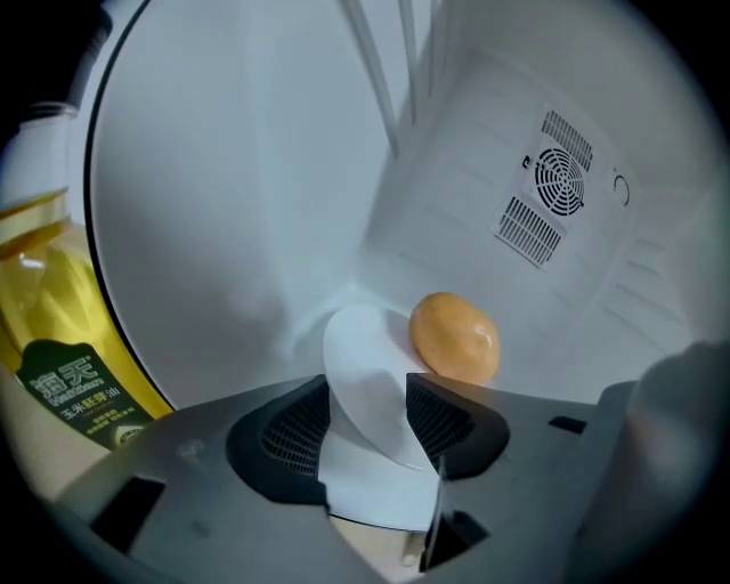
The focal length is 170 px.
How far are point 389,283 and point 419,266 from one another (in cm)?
4.1

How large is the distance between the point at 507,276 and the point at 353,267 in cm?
18.0

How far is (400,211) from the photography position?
172 millimetres

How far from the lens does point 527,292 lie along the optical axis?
0.17 meters

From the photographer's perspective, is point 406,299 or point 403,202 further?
point 406,299

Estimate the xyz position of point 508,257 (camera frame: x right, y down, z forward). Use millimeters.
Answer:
(159, -38, 160)

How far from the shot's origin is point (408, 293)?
0.680ft

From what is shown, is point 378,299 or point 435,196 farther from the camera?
point 378,299

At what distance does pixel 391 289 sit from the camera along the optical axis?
21.0 cm

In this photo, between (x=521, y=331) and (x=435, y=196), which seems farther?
(x=521, y=331)

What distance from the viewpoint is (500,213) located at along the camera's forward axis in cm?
14.6

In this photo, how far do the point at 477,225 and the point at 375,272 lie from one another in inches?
4.94

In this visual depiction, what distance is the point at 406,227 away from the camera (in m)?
0.18

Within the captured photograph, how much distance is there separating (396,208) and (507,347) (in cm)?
24.0

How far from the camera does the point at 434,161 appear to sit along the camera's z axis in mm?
144

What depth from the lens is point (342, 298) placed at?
0.19 metres

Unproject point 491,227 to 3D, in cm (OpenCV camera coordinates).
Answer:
(13.3, -6.8, 15.5)
